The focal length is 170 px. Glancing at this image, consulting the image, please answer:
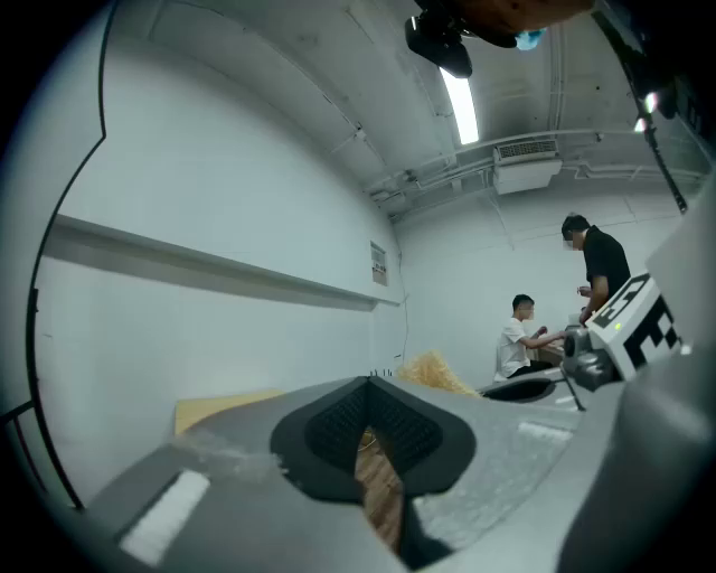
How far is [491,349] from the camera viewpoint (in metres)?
1.815

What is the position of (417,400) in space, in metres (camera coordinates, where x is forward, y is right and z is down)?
(0.068, 0.026, 0.051)

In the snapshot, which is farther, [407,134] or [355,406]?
[407,134]

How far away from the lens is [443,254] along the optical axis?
2.325 meters

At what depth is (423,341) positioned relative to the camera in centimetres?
232.9

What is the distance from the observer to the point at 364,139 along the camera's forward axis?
142.8 cm

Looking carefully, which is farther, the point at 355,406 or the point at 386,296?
the point at 386,296

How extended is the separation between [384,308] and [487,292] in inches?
55.38

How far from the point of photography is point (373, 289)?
192.4 cm

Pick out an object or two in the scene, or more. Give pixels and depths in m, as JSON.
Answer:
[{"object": "scrubber", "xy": [433, 372], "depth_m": 0.127}]

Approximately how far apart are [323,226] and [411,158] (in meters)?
1.457

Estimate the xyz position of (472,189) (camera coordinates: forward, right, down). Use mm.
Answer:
(2087, 1696, -1525)

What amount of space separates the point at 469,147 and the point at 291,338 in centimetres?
266.1

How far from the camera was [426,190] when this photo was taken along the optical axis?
2368 mm

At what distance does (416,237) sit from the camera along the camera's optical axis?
258.8cm

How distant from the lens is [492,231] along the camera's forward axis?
1.951 m

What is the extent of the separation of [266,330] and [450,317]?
2192mm

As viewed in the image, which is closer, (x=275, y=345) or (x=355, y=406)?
(x=355, y=406)
